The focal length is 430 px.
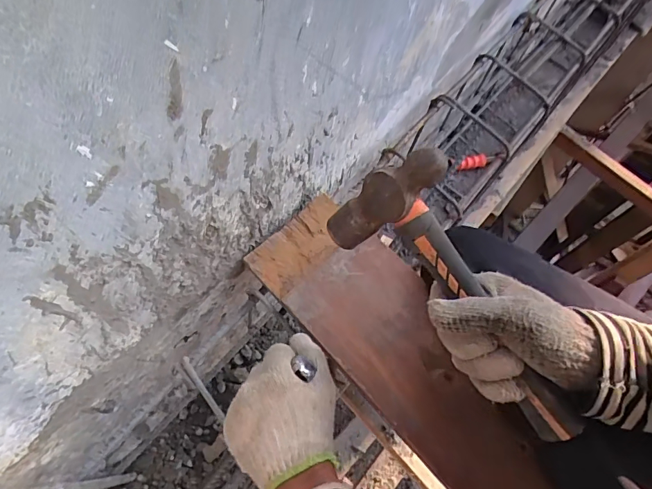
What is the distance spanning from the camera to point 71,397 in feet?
1.408

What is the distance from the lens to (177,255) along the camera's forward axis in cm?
41.7

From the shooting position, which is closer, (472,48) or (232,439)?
(232,439)

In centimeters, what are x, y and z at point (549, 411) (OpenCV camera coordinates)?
(17.0, 12.8, 33.9)

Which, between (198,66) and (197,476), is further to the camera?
(197,476)

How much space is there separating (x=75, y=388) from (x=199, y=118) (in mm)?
307

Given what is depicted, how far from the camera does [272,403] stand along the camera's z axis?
1.192 feet

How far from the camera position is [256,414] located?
0.365 m

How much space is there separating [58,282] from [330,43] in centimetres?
31.2

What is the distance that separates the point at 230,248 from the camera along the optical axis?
0.503 meters

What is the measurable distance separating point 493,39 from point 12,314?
837 mm

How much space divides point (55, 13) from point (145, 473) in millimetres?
691

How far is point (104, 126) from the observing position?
10.26 inches

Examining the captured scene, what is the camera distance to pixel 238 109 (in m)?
0.356

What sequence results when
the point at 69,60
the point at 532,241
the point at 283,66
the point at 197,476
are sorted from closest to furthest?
the point at 69,60
the point at 283,66
the point at 197,476
the point at 532,241

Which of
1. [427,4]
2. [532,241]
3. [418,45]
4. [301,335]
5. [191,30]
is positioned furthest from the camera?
[532,241]

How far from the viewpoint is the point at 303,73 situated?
0.402 meters

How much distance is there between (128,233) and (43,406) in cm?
20.5

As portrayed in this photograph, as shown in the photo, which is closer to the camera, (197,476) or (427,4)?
(427,4)

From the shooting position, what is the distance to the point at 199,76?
0.300 metres

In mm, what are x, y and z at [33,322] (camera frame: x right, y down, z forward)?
(-223, 59, 316)

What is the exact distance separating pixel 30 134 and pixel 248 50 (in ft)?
0.542

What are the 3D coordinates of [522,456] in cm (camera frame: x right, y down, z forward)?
(19.6, 21.4, 44.5)
